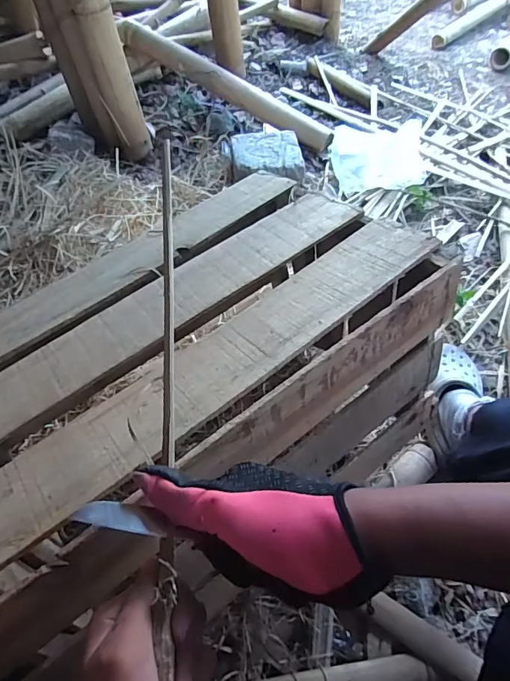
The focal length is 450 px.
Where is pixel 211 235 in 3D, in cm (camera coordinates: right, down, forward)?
(-5.9, -14.2, 60.3)

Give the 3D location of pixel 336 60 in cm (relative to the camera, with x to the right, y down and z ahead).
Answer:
(30.4, -103.9, 165.8)

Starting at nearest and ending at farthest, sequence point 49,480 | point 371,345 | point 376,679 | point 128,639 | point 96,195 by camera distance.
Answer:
point 128,639 → point 49,480 → point 371,345 → point 376,679 → point 96,195

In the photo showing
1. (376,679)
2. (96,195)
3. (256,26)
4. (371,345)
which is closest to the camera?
(371,345)

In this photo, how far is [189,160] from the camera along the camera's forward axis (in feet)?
4.356

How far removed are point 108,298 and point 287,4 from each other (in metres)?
1.803

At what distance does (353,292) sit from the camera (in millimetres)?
477

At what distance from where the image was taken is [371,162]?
1.264 metres

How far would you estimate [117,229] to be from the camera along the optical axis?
1.042 m

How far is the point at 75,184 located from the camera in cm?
113.8

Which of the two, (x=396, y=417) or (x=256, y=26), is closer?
(x=396, y=417)

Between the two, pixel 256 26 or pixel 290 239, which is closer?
pixel 290 239

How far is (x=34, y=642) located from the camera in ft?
1.251

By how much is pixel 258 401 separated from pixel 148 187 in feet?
3.244

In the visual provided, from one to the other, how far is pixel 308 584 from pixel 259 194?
52.8 centimetres

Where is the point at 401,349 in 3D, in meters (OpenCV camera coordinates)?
(0.173, 0.010, 0.525)

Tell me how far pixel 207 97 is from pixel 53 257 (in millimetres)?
862

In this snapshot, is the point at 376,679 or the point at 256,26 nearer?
the point at 376,679

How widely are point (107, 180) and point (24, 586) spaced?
1.050 m

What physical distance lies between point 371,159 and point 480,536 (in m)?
1.199

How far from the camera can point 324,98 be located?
60.14 inches

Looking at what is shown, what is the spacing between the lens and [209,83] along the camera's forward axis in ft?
4.437

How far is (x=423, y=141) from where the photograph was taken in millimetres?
1323
